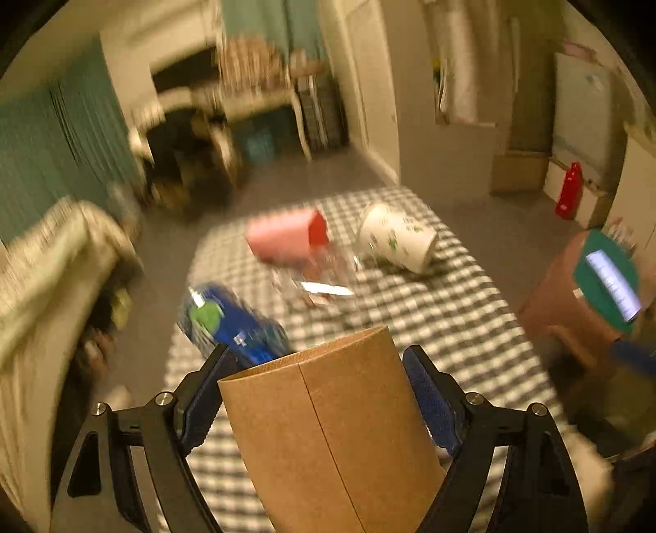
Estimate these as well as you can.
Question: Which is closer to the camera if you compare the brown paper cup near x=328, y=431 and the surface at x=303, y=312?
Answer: The brown paper cup near x=328, y=431

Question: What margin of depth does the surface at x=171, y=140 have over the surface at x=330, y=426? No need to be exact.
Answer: 104 centimetres

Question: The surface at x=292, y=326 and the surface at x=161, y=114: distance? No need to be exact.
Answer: 155 centimetres

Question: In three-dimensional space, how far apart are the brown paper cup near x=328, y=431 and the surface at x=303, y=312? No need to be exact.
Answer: 22 centimetres

